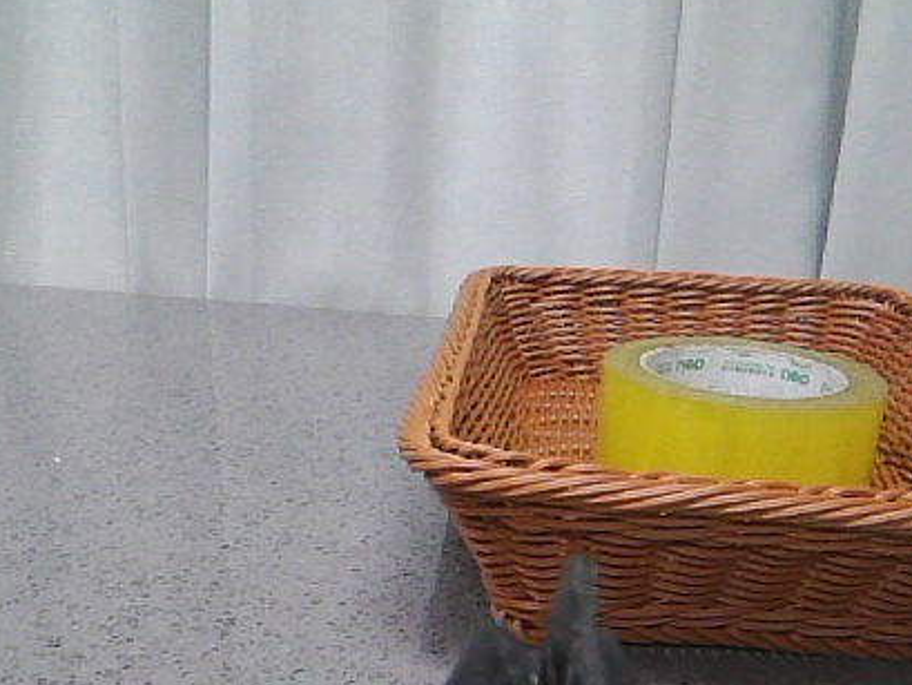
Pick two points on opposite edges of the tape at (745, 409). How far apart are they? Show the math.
Real size ≈ 10.6 cm
Edges: (598, 398), (882, 421)
Size in pixels = √((882 - 598)² + (421 - 398)²) = 285 px
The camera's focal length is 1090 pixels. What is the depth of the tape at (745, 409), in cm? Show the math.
Depth = focal length · real size / size in pixels = 1090 · 10.6 / 285 = 40.5 cm
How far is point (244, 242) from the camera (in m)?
0.77
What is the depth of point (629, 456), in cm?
40.6
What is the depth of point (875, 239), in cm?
75.8
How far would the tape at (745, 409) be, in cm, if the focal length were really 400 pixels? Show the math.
Depth = focal length · real size / size in pixels = 400 · 10.6 / 285 = 14.9 cm
